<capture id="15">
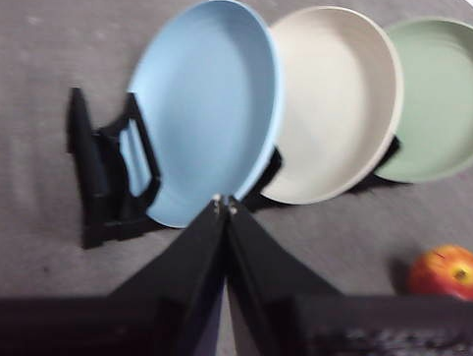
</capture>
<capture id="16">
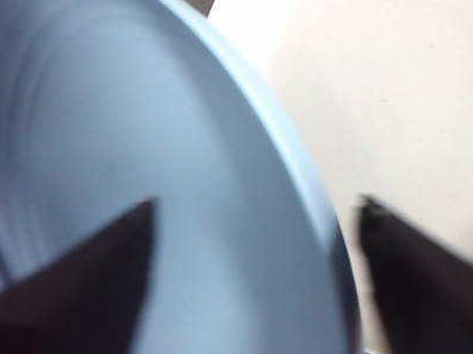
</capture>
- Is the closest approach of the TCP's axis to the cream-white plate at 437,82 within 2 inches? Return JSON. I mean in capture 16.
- {"estimate": false}
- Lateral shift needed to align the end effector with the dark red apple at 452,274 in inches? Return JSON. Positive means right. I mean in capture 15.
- {"right_in": 8.1}
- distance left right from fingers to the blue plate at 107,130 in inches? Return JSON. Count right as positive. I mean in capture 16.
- {"right_in": -2.0}
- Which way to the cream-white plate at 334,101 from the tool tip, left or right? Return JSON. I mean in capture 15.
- {"estimate": "right"}
